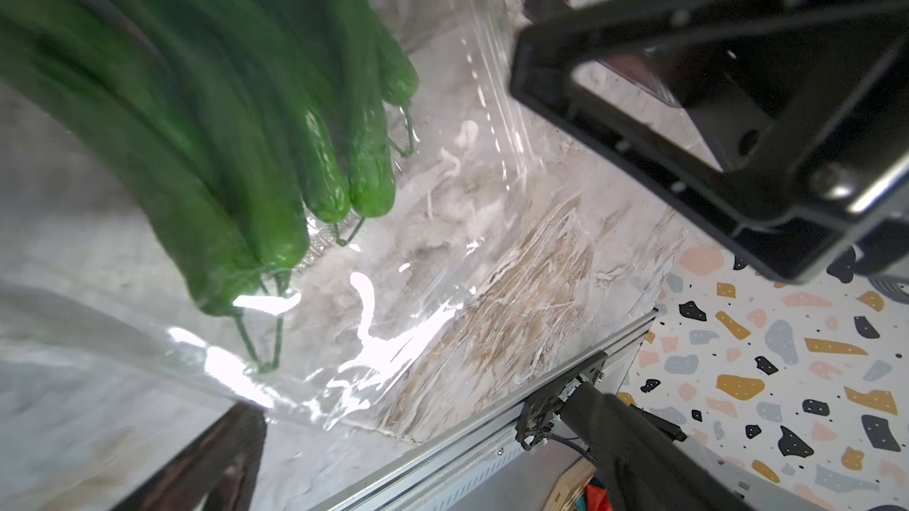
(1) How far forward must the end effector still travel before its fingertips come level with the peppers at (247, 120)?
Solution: Still 0.041m.
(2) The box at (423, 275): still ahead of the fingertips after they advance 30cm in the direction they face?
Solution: no
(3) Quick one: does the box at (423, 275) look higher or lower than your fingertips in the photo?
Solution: The box at (423, 275) is higher in the photo.
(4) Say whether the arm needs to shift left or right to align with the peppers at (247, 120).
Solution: Left, I think.
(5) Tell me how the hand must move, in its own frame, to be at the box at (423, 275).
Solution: Move 0.004m left, 0.039m down and 0.117m forward.
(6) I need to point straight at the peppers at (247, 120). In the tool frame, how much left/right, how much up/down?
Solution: The gripper should go 0.055m left and 0.068m up.
